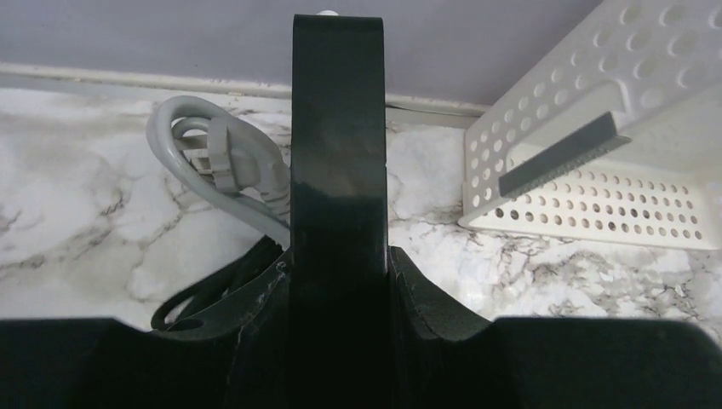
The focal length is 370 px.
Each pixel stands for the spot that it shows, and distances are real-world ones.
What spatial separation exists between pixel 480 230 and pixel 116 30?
0.28 metres

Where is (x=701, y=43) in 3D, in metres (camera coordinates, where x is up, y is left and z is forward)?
(0.062, -0.127, 0.137)

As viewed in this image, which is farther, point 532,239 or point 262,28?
point 532,239

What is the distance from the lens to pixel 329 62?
0.12 m

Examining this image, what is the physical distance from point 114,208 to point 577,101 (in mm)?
277

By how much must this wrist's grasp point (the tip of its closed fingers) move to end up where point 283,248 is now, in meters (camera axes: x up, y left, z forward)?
(-0.004, 0.039, 0.061)

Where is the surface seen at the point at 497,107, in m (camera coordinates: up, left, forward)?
(0.073, -0.097, 0.267)

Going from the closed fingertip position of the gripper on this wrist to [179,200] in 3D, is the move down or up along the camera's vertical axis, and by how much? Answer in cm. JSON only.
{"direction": "up", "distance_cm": 2.4}

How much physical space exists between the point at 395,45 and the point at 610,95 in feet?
0.41

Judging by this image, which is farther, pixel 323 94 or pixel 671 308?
pixel 671 308

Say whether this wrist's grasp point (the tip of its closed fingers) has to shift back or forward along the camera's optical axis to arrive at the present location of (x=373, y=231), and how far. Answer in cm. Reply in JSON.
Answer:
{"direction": "back", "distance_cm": 3.5}

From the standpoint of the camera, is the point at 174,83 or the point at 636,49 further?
the point at 174,83

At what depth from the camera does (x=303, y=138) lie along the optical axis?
11.4 cm

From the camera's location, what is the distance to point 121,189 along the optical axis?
0.762 feet

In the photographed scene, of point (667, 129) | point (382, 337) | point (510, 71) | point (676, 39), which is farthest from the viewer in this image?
point (667, 129)

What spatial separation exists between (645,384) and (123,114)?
0.956 feet

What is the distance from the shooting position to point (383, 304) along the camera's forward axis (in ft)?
0.37

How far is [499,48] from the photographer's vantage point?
0.802 ft

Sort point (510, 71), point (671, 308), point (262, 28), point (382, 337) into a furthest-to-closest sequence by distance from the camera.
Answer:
1. point (671, 308)
2. point (510, 71)
3. point (262, 28)
4. point (382, 337)

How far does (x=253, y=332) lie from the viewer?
0.237 feet

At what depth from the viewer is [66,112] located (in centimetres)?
23.4

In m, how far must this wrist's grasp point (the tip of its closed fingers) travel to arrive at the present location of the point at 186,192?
0.15

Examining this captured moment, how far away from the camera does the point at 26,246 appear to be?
0.21 m

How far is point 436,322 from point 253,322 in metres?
0.04

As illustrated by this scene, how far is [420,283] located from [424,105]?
235 millimetres

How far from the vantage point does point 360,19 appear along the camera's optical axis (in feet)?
0.40

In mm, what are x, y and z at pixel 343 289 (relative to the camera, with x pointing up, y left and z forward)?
(-24, 6, 112)
